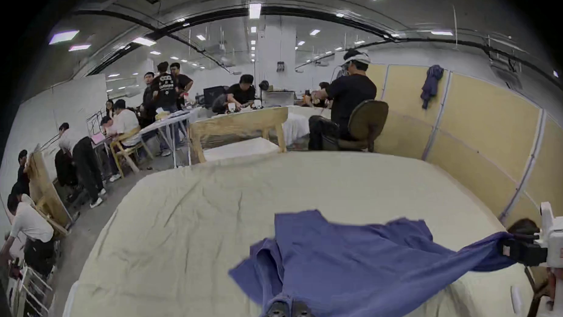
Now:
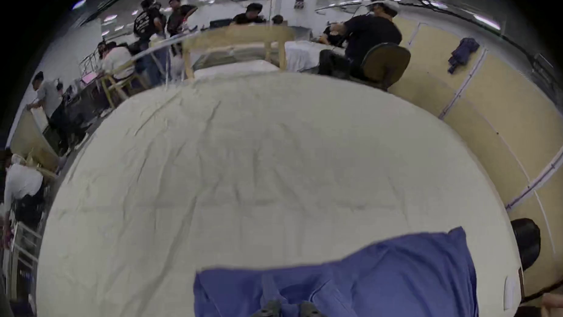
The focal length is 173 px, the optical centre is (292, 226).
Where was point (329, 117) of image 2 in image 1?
[335, 199]
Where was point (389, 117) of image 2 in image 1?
[382, 181]
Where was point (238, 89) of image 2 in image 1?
[252, 178]
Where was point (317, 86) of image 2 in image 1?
[317, 164]
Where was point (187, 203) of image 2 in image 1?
[242, 297]
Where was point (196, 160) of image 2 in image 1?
[239, 257]
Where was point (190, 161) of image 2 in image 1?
[234, 258]
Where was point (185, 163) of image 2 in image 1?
[229, 260]
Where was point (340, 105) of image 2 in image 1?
[340, 183]
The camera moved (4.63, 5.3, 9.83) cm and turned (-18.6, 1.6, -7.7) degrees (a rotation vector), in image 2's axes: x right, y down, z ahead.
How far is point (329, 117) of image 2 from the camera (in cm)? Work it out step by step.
Match in image 1: (335, 199)
Lens distortion: too large to triangulate
Estimated depth ≈ 39.2 cm
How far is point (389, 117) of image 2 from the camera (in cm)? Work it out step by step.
Match in image 1: (382, 181)
Lens distortion: too large to triangulate
Estimated depth ≈ 47.4 cm
